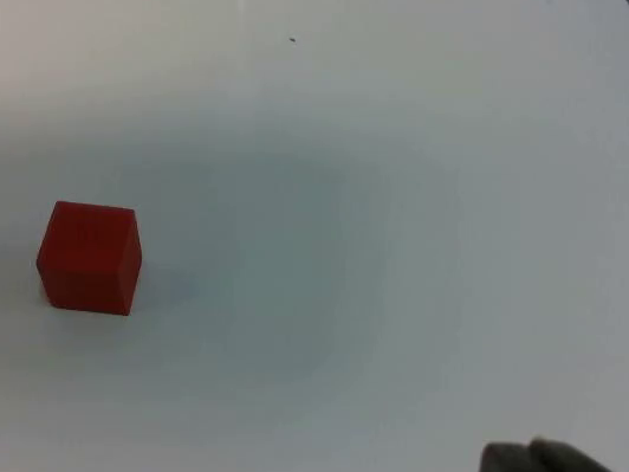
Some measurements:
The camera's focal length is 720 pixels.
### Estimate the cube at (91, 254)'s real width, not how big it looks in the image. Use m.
Approximately 0.063 m.

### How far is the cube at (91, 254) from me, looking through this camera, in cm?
Approximately 41.9 cm.

